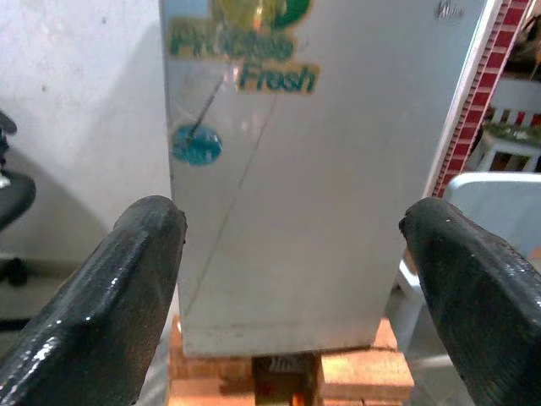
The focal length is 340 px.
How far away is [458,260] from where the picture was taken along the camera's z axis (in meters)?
0.076

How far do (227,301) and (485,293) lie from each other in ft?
2.112

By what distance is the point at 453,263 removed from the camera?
78 millimetres

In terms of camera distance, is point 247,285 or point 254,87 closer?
point 254,87

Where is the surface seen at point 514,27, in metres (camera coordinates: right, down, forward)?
(0.615, -0.440, 0.864)

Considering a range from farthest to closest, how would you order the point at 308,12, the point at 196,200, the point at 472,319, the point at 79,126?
the point at 79,126
the point at 196,200
the point at 308,12
the point at 472,319

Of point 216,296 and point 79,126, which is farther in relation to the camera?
point 79,126

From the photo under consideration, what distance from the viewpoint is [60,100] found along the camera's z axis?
938mm

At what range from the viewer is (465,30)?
1.574ft

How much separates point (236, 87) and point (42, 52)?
72.3 centimetres

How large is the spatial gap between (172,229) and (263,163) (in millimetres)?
449

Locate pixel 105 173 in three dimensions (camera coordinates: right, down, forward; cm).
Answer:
(-51.2, -8.3, 104.6)

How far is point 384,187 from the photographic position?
1.949 ft

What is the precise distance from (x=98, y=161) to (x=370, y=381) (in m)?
0.947

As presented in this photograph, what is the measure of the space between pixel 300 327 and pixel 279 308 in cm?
8.6

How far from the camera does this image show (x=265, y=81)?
1.542 feet

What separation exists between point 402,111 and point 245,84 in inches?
9.71

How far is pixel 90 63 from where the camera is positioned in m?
0.901

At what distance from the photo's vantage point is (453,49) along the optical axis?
0.491 meters

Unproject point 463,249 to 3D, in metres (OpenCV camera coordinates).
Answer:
(0.042, 0.011, 0.074)

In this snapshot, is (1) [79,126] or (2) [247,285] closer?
(2) [247,285]

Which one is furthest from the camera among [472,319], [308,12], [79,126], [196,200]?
[79,126]

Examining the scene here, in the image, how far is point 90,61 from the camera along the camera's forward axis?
0.899 metres
